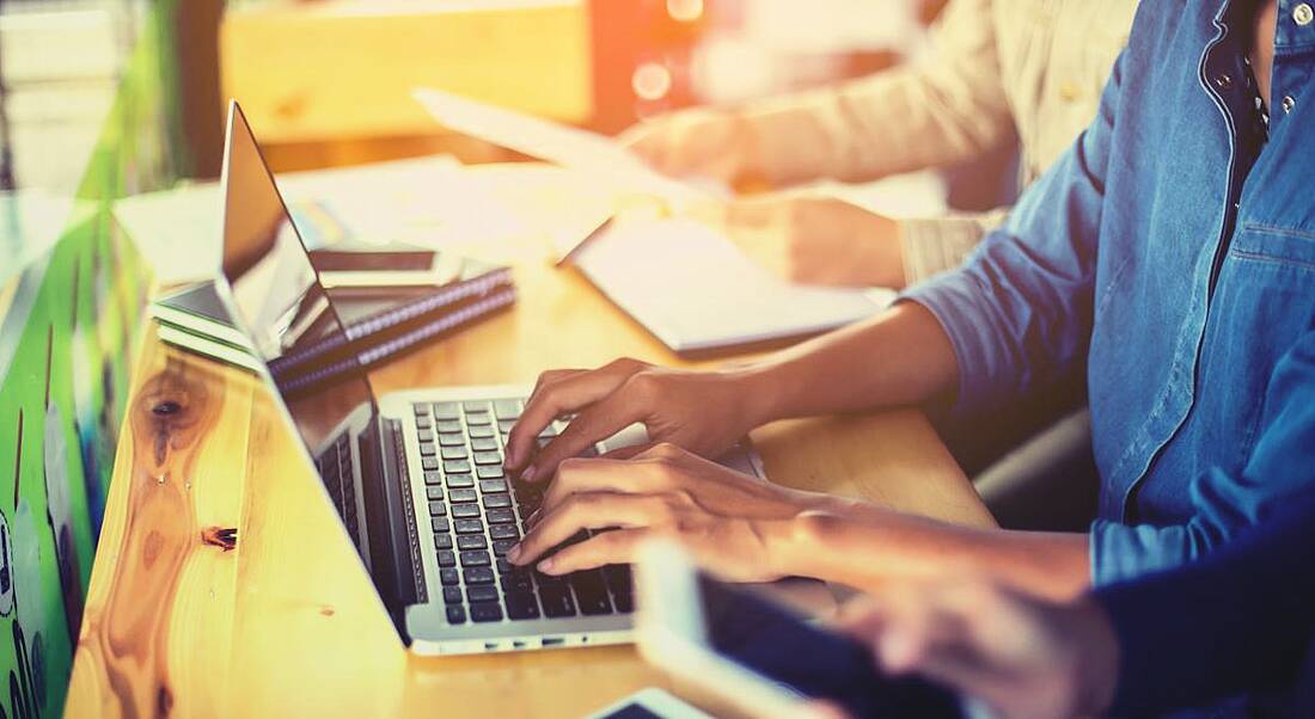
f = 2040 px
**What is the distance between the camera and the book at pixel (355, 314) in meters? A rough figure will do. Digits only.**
1.5

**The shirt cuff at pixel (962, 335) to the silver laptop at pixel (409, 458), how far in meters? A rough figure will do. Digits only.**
0.4

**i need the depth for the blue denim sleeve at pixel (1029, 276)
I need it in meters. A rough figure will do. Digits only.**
1.5

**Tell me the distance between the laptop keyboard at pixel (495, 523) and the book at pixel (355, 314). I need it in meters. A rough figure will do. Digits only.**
0.3

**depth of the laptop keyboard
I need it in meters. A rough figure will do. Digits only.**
1.2

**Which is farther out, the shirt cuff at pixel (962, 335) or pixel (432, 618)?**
shirt cuff at pixel (962, 335)

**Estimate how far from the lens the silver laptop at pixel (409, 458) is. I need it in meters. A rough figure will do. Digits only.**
1.3

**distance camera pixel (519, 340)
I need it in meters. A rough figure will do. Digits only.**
1.5

